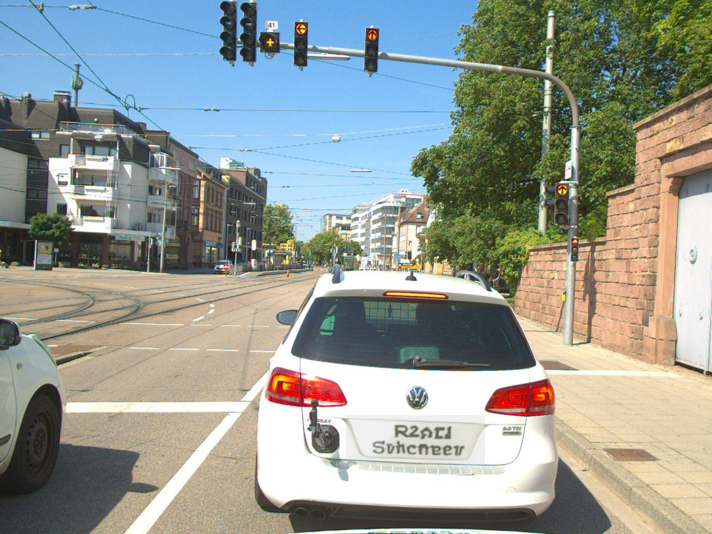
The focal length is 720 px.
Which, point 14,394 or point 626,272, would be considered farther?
point 626,272

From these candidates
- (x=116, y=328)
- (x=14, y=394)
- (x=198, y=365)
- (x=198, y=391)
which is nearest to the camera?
(x=14, y=394)

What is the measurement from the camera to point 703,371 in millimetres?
10426

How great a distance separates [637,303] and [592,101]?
40.9ft

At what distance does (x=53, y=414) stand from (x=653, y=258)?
384 inches

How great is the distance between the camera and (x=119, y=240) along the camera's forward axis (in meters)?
72.7

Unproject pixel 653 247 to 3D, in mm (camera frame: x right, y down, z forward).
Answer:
(4902, -304, 11620)

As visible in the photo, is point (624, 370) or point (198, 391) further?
point (624, 370)

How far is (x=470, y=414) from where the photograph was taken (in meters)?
3.53

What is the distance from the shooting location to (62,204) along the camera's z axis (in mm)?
71180

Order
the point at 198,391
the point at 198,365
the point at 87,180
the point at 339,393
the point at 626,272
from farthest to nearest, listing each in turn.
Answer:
the point at 87,180 > the point at 626,272 > the point at 198,365 > the point at 198,391 > the point at 339,393

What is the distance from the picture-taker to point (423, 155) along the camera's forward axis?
27.8 metres

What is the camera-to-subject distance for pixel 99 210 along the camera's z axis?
249 feet

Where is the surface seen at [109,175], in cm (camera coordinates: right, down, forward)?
(-2396, -848, 7098)

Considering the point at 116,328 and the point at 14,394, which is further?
the point at 116,328

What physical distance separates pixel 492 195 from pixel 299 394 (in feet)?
84.9

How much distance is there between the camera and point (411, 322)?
11.9 feet

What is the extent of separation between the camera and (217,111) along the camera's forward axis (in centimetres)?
2087

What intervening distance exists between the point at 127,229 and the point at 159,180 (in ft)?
24.6

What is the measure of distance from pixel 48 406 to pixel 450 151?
22129mm

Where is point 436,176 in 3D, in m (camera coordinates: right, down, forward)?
(3.16, -3.37, 27.91)

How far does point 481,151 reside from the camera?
2505 centimetres

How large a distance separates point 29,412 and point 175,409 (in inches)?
112
